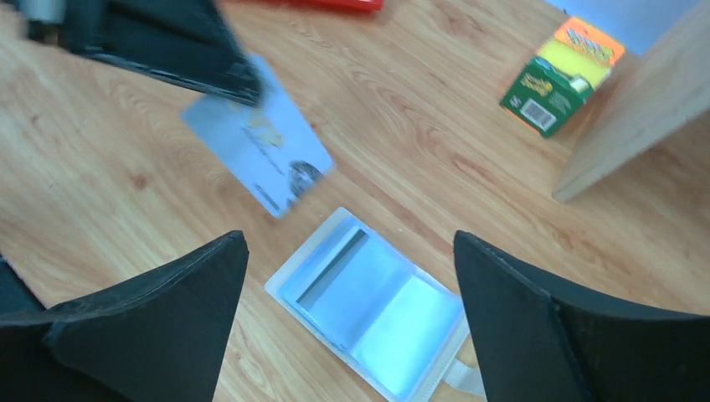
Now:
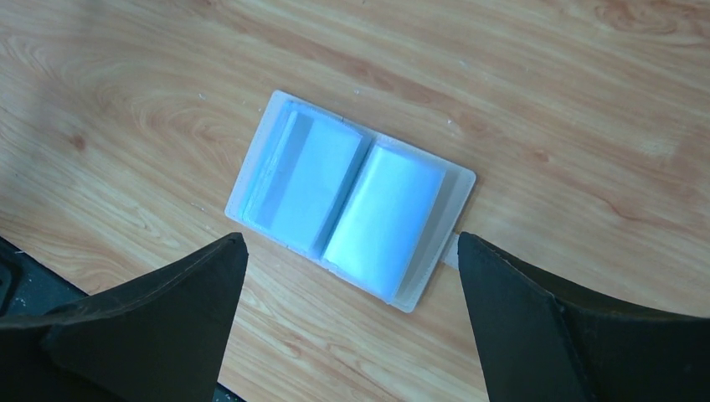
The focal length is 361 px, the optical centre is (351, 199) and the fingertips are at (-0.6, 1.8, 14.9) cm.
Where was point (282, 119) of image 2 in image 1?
[341, 228]
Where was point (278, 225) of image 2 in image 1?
[315, 313]
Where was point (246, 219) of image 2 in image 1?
[284, 298]
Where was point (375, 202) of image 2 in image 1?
[403, 315]
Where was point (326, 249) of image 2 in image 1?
[353, 346]
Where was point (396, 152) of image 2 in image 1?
[425, 282]
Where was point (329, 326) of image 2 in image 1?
out of view
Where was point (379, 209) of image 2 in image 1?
[406, 322]
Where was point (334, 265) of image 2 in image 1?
[355, 361]
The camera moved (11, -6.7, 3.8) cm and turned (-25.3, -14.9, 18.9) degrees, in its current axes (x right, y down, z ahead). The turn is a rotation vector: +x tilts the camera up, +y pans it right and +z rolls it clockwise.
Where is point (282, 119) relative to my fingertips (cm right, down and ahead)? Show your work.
Match in image 1: (341, 228)
Lens distortion: small
Without the rotation = (341, 228) rotated by (25.3, 14.9, -18.9) degrees = (421, 48)
Shift in x = 421 − 282 = 139 px
Pixels from centre = 421 − 351 = 70 px
Depth = (focal length × move right − pixels from centre × move ahead) ÷ shift = (361 × 11 − 70 × 3.8) ÷ 139 = (3971 − 266) ÷ 139 = 3705 ÷ 139 = 26.7 cm
Right of the camera = (x − centre x) × depth ÷ focal length = (282 − 351) × 26.7 ÷ 361 = -5.1 cm
Down from the camera = (y − centre y) × depth ÷ focal length = (119 − 199) × 26.7 ÷ 361 = -5.9 cm
From the fingertips = (right, down, depth) − fingertips = (-5.1, -5.9, 26.7) − (-0.6, 1.8, 14.9) = (-4.5, -7.7, 11.8) cm
Would closing now pinch that exact spot? no
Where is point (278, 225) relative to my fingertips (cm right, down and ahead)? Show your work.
Match in image 1: (315, 313)
Lens distortion: small
Without the rotation = (315, 313) rotated by (25.3, 14.9, -18.9) degrees = (421, 142)
Shift in x = 421 − 278 = 143 px
Pixels from centre = 421 − 351 = 70 px
Depth = (focal length × move right − pixels from centre × move ahead) ÷ shift = (361 × 11 − 70 × 3.8) ÷ 143 = (3971 − 266) ÷ 143 = 3705 ÷ 143 = 25.9 cm
Right of the camera = (x − centre x) × depth ÷ focal length = (278 − 351) × 25.9 ÷ 361 = -5.2 cm
Down from the camera = (y − centre y) × depth ÷ focal length = (225 − 199) × 25.9 ÷ 361 = 1.9 cm
From the fingertips = (right, down, depth) − fingertips = (-5.2, 1.9, 25.9) − (-0.6, 1.8, 14.9) = (-4.6, 0.1, 11.0) cm
Would closing now pinch that exact spot? no
